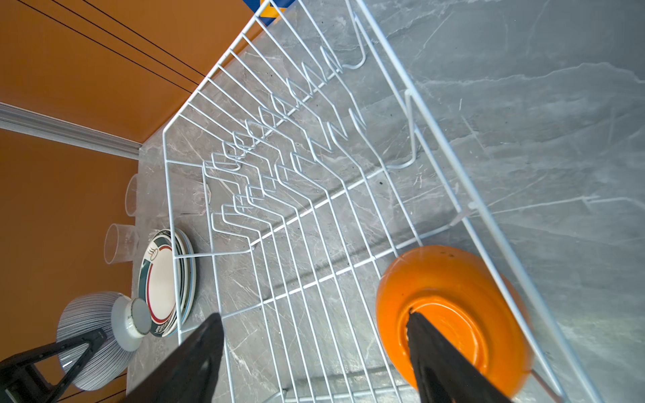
would the dish rack at pixel [305, 164] travel farther from the camera or closer to it on its way to the orange bowl at pixel [437, 281]?
[a] farther
[b] closer
Answer: [b] closer
Which direction, right or left, would a robot push the orange bowl at pixel [437, 281] to get it to the dish rack at pixel [305, 164]?
[a] left
[b] right
Answer: [a] left
Please state whether the orange bowl at pixel [437, 281] is down or up from the dish rack at pixel [305, 164] in the image frame.
[a] up
[b] down
Answer: [b] down
